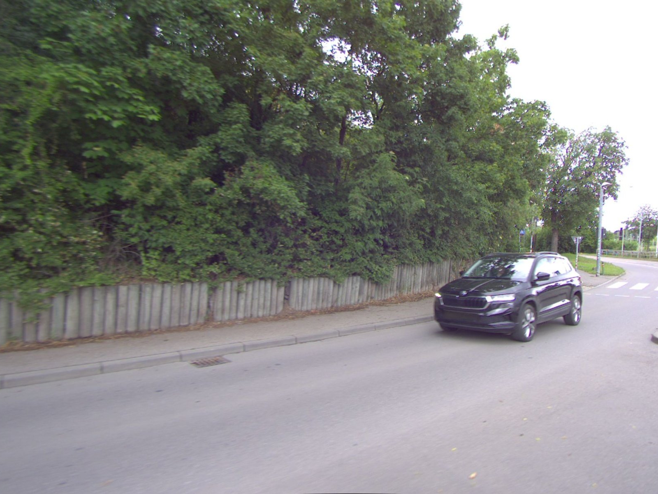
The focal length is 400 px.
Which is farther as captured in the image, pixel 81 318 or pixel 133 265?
pixel 133 265

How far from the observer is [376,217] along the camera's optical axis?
10.7 metres

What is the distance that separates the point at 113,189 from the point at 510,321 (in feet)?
23.5

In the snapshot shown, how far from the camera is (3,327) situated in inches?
245

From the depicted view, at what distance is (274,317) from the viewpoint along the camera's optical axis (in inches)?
344

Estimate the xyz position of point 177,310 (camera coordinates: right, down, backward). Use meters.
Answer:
(-2.82, 1.15, -7.77)

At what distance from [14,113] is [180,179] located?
96.3 inches

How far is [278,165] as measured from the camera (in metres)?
8.26

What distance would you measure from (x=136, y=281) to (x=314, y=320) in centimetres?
342

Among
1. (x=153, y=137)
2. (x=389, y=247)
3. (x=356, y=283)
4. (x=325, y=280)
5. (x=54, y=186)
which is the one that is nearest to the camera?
(x=54, y=186)

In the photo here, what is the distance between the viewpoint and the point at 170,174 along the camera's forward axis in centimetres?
696

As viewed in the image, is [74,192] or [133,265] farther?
[133,265]

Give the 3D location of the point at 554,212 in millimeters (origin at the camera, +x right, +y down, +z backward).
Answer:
(24983, -3679, -43290)

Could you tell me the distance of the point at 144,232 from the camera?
7.39 meters

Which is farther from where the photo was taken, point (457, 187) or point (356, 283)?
point (457, 187)

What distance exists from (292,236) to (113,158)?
394cm

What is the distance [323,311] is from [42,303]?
537cm

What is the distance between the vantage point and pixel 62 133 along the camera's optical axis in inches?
285

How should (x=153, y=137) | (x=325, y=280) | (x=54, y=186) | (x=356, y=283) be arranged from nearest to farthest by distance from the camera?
(x=54, y=186), (x=153, y=137), (x=325, y=280), (x=356, y=283)

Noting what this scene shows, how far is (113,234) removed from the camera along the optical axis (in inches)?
326

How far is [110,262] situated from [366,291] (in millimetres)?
6384

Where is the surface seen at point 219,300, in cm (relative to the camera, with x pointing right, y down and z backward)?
(-218, 104, -827)

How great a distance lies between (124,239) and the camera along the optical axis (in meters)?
7.32
